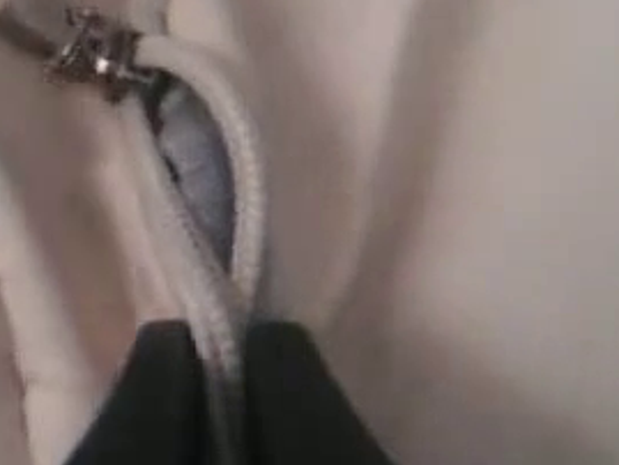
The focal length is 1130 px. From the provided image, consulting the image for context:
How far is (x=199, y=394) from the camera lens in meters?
0.10

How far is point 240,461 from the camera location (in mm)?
106

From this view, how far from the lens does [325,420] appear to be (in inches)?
3.80

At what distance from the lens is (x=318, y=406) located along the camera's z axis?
99 mm

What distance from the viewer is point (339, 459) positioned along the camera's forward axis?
0.09 meters
